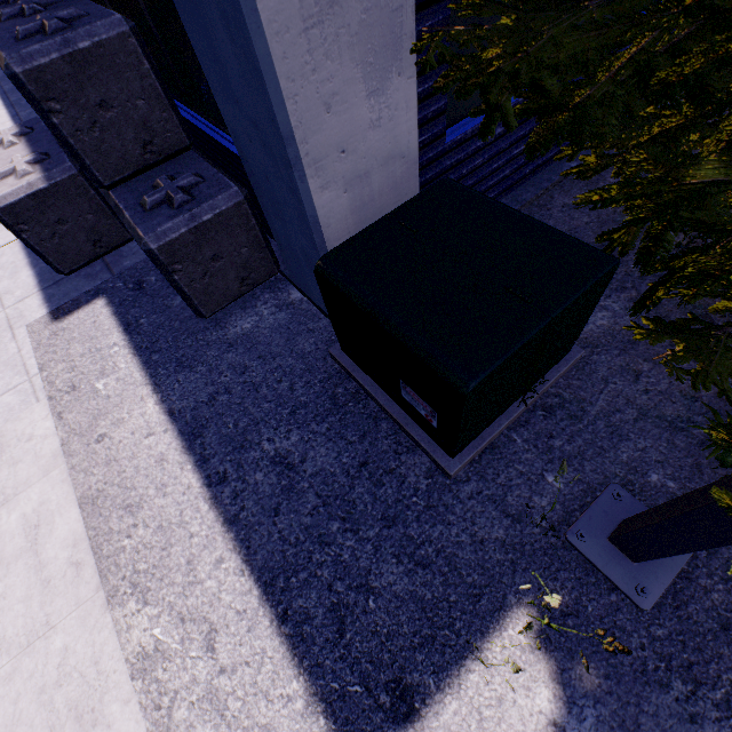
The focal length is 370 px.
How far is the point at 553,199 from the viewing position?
4.12 meters

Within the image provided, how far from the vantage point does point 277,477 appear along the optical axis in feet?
9.34

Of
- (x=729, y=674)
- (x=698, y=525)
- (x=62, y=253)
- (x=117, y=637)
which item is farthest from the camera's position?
(x=62, y=253)

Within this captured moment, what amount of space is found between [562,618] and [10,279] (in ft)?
22.1

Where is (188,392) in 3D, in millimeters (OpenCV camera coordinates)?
(-1656, 250, 3408)

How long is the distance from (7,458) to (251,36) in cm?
409

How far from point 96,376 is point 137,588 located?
2.14m

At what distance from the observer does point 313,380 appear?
3.28 meters

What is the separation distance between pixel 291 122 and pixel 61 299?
4146mm

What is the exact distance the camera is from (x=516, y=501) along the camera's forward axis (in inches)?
98.9

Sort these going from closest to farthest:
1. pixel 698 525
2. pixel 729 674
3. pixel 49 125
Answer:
pixel 698 525 < pixel 729 674 < pixel 49 125

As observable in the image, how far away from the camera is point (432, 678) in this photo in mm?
2080

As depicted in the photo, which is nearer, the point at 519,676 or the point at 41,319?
the point at 519,676

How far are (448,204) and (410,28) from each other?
0.97m

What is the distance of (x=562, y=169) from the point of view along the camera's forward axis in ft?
13.9

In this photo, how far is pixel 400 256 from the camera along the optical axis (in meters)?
2.34

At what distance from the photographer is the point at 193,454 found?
3057 millimetres

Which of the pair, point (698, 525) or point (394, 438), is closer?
point (698, 525)

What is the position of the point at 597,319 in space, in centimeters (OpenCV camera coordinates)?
(202, -40, 320)

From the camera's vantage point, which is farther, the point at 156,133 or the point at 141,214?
the point at 156,133

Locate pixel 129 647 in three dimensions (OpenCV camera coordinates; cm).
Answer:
(-154, 183, 238)

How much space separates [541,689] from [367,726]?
0.97 m

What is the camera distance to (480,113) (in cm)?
185
